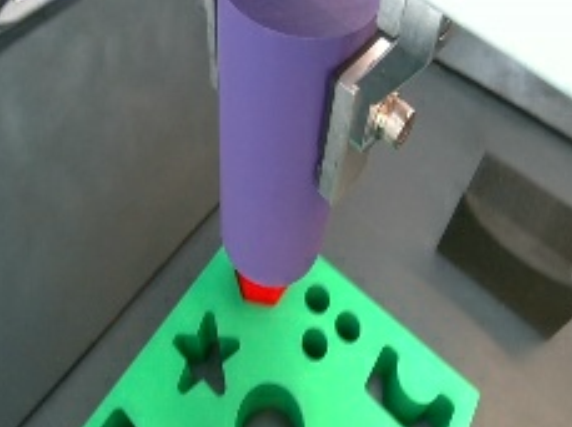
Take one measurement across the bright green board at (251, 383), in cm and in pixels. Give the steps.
Physical size: about 27.9 cm
Opposite edges: (118, 383), (468, 383)
Apparent size = 468 - 118 = 350 px
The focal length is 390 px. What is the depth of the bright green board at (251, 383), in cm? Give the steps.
Depth = focal length * physical size / apparent size = 390 * 27.9 / 350 = 31.1 cm
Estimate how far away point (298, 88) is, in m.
0.14
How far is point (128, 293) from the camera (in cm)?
39.4
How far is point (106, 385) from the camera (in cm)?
36.1
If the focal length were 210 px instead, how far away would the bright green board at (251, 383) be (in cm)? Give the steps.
Depth = focal length * physical size / apparent size = 210 * 27.9 / 350 = 16.7 cm
